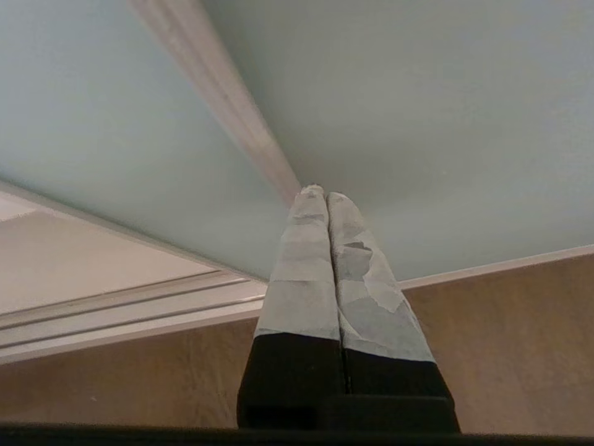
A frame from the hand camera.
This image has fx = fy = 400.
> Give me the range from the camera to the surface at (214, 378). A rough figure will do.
Its depth is about 84 centimetres.
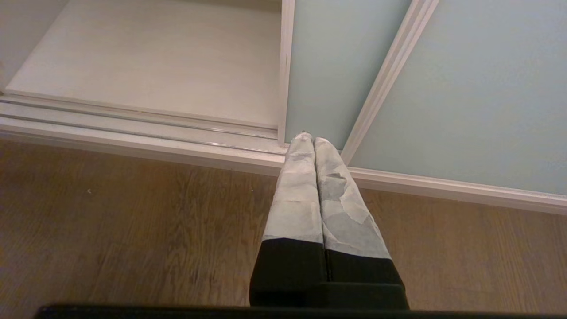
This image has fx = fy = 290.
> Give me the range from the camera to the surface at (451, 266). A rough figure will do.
Its depth is about 68 centimetres.
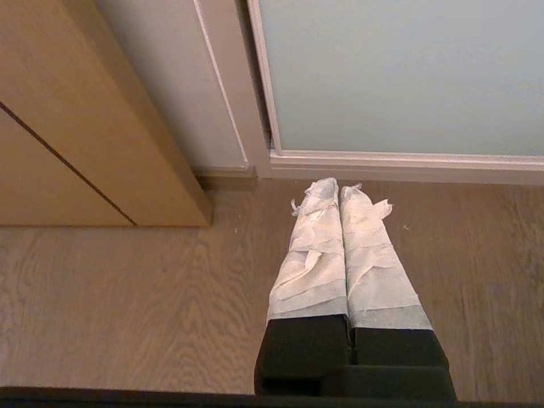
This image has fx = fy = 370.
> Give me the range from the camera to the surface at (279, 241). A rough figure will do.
Its depth is about 75 centimetres.
